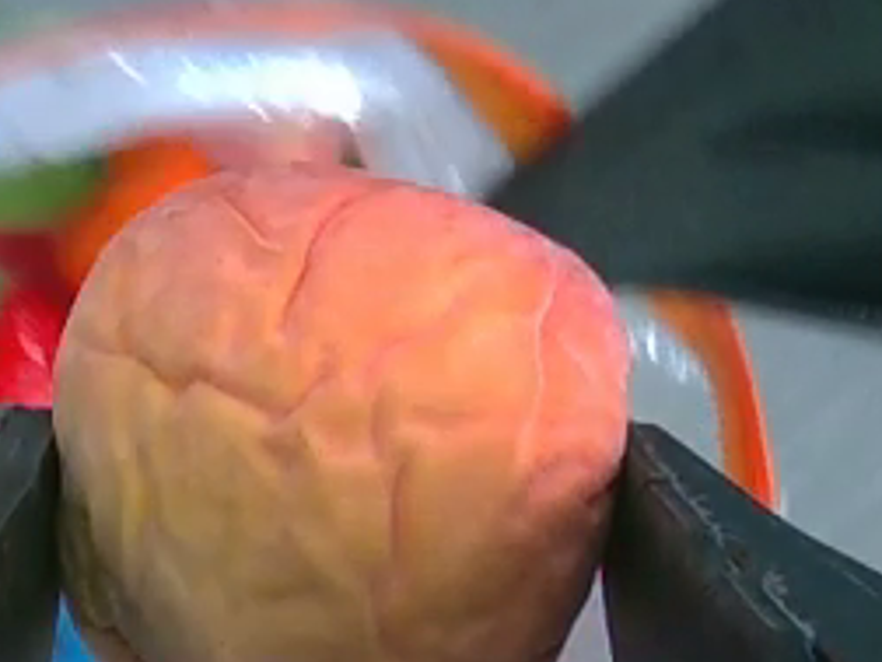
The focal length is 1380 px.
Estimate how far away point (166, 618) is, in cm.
12.3
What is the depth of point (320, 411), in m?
0.119
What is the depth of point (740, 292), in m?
0.185
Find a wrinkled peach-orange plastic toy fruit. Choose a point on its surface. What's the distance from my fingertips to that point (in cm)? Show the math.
Where the fingertips would meet: pixel (333, 439), depth ≈ 14.9 cm
Wrinkled peach-orange plastic toy fruit: pixel (330, 579), depth ≈ 11.8 cm
Ahead = object depth − fingertip depth = 11.8 − 14.9 = -3.1 cm
Right of the fingertips ≈ 0.0 cm
Down from the fingertips ≈ 0.8 cm
Straight-line distance = √(ahead² + right² + down²) = √((-3.1)² + 0.0² + 0.8²) = 3.2 cm
